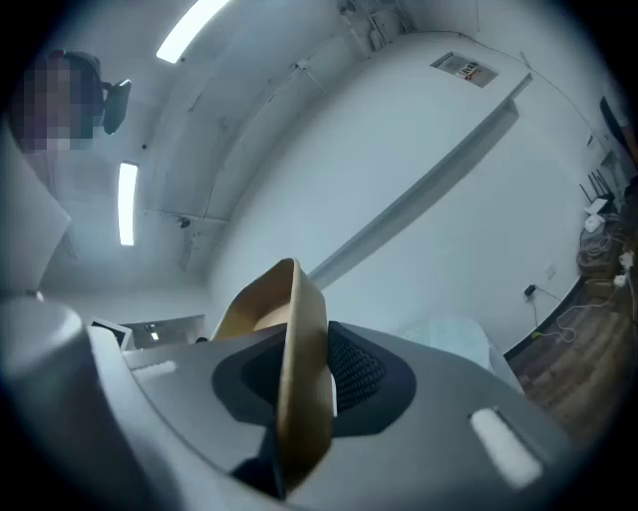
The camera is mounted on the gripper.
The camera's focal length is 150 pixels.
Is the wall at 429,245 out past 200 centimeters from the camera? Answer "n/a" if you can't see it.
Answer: No
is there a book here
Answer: No
